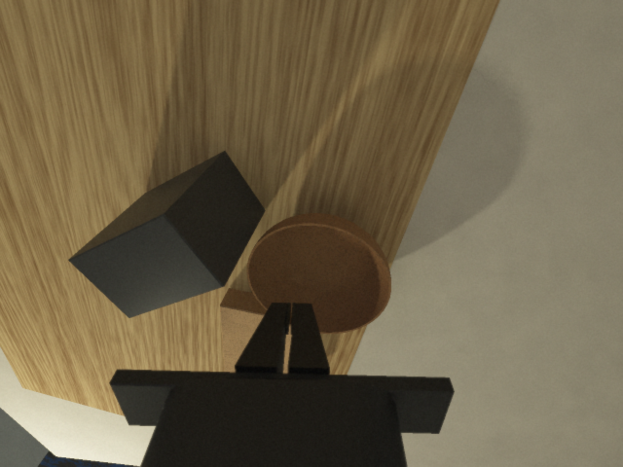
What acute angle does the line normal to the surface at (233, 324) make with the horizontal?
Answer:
90°
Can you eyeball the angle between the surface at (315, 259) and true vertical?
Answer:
90°
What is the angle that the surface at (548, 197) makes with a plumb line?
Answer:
90°
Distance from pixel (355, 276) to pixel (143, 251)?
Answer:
148 millimetres
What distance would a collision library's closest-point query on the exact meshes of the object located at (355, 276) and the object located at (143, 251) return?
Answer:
5 millimetres
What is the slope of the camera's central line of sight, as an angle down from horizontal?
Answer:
54°
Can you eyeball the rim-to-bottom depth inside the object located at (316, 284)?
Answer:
29 millimetres
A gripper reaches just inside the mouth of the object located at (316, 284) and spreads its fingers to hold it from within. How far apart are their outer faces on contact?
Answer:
95 millimetres
